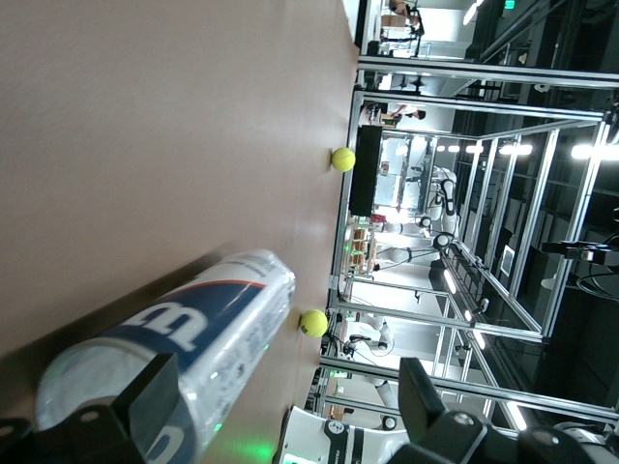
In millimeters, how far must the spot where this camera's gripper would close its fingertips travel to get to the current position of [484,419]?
79

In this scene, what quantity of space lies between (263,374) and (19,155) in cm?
50.8

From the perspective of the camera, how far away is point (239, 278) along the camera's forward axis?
24.9 centimetres

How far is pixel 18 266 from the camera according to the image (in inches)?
5.57

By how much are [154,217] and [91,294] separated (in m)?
0.061

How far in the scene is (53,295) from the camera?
15.9cm

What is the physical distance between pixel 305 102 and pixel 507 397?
4.757ft

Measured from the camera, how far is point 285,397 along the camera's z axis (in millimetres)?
833

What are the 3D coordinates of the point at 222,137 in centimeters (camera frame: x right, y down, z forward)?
(-7.5, -8.2, 31.1)

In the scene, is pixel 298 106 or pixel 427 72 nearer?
pixel 298 106

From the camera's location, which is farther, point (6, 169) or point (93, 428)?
point (6, 169)

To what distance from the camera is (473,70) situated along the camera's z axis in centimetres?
125.8

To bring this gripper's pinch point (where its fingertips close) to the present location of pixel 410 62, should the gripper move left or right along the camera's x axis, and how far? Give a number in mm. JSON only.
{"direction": "right", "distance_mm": 358}

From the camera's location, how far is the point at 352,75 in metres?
1.272

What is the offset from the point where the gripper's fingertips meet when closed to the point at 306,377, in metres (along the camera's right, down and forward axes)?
(-0.010, 0.382, 1.010)

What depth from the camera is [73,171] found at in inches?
6.36

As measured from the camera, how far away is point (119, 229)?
19.7cm

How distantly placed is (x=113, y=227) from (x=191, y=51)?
0.420 feet

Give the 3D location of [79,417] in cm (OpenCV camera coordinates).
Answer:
(-6.6, 5.1, 10.5)

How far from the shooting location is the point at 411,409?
13.0 centimetres

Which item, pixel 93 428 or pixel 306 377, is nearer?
pixel 93 428

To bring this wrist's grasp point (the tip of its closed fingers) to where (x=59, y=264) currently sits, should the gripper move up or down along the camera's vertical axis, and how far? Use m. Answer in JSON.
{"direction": "up", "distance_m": 0.050}

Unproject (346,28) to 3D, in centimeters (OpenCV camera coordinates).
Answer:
(9.1, -55.4, 99.3)

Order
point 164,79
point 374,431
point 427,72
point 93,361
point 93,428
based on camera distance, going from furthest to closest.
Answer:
point 427,72, point 374,431, point 164,79, point 93,361, point 93,428

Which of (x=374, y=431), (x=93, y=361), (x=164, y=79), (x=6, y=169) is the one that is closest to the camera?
(x=6, y=169)

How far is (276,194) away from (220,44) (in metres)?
0.244

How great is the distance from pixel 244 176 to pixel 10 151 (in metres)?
0.248
